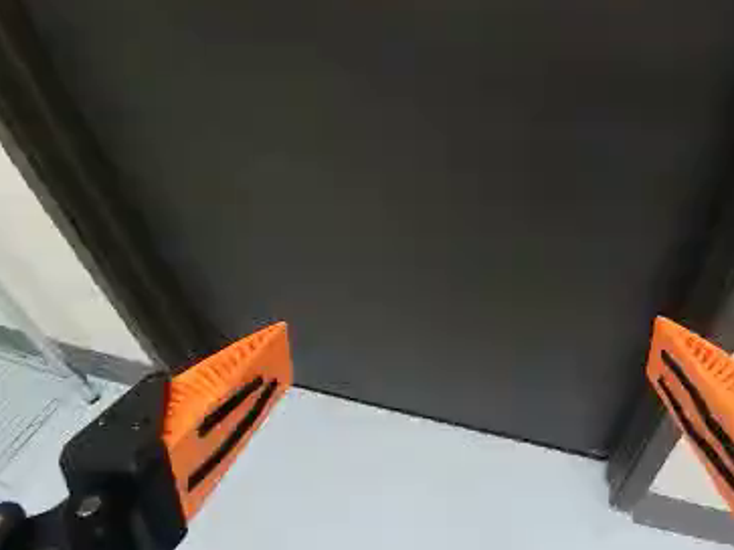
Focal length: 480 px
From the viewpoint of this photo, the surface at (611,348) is 67.9 cm away.
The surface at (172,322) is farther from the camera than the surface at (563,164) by 51.0 cm.
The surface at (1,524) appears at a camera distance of 12.3 cm.
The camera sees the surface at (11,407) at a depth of 123.8 cm.
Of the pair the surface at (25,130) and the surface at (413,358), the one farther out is the surface at (413,358).
